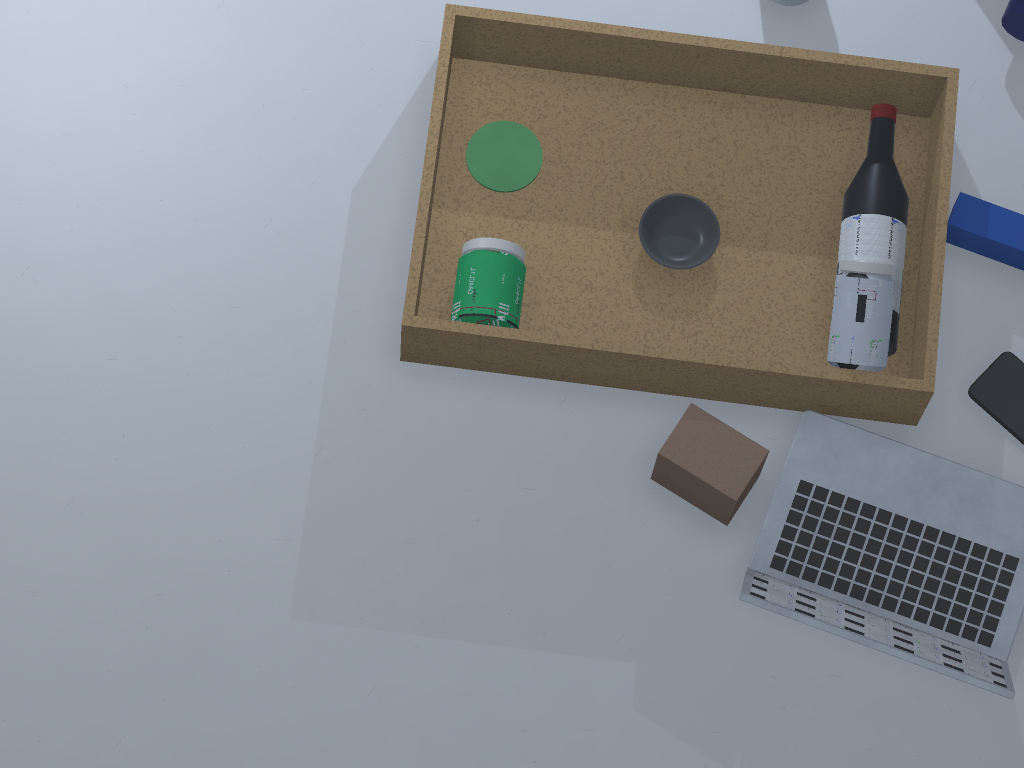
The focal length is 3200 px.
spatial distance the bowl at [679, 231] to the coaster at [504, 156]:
0.22 metres
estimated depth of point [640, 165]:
3.78 metres
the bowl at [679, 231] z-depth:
3.75 metres
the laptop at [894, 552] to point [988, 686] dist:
0.27 metres
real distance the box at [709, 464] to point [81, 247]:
0.78 metres
